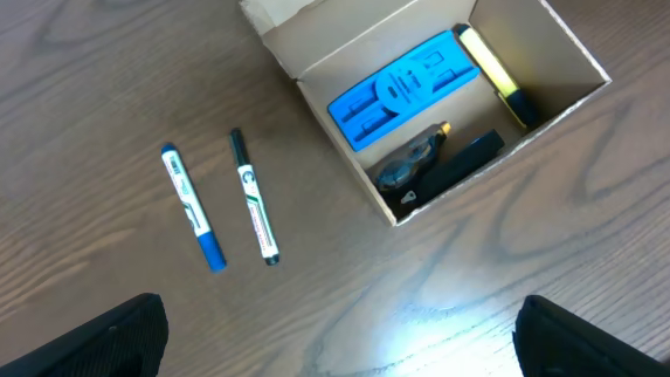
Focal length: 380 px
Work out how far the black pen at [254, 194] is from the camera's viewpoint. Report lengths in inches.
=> 14.6in
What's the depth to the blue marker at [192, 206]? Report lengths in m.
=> 0.377m
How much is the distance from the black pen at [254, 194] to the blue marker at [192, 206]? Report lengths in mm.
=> 64mm
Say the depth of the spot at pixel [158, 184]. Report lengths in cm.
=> 39.9cm
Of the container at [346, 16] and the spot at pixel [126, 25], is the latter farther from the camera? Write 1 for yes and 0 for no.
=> 1
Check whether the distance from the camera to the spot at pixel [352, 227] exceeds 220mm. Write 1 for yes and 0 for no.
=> 1
